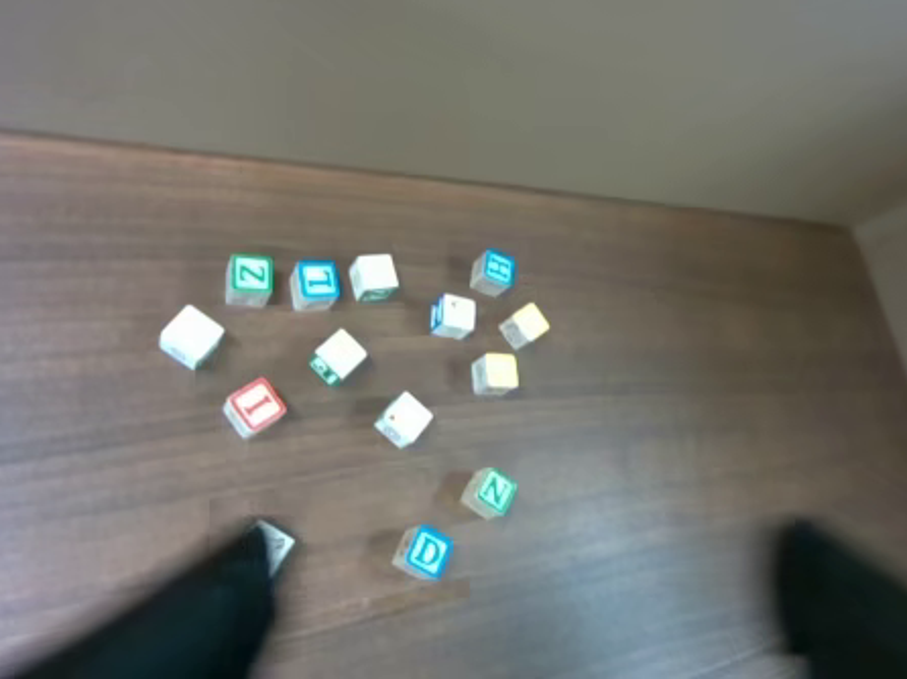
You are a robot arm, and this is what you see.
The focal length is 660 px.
The displacement taking the red-faced cube at column 253, row 407 to the pale numbered cube at column 194, row 332, expressed in the camera's left/right, up/down and forward/back, is 4.2 cm to the left, 5.4 cm up and 0.1 cm back.
Sliding the green-lettered cube at column 247, row 265 over to the red-faced cube at column 253, row 407 would move it in the image in this vertical direction: down.
